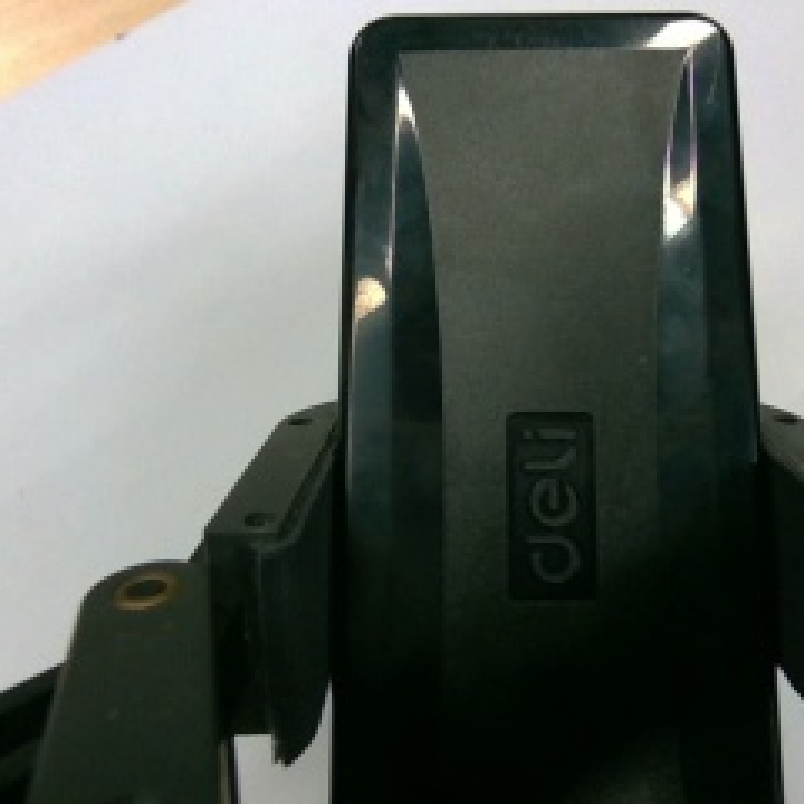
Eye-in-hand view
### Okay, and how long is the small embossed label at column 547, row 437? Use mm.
roughly 19 millimeters

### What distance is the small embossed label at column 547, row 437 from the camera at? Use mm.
roughly 77 millimeters

